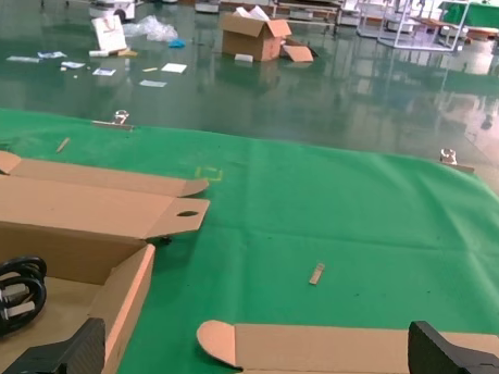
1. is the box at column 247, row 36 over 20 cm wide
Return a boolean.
true
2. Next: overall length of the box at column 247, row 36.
57 cm
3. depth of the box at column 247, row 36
415 cm
